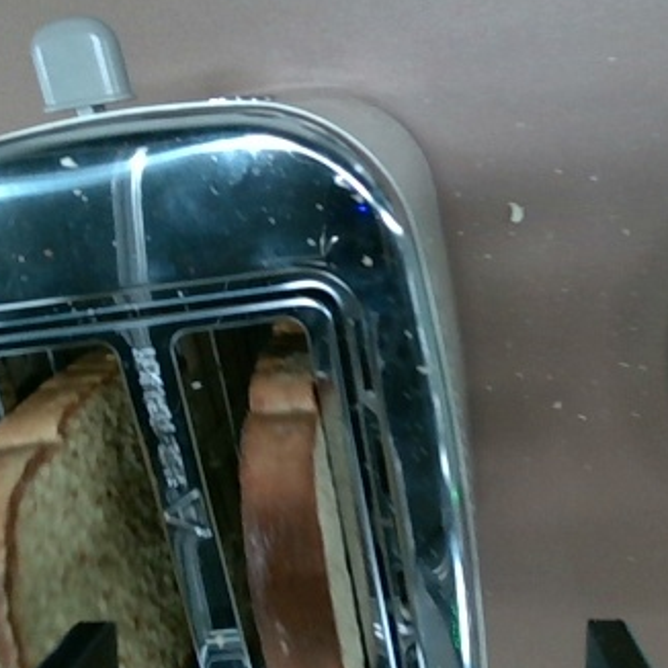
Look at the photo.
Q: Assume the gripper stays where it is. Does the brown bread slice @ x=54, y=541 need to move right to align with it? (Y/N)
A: Y
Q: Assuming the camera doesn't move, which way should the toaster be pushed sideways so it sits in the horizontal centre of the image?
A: right
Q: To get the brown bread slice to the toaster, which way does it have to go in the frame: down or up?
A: up
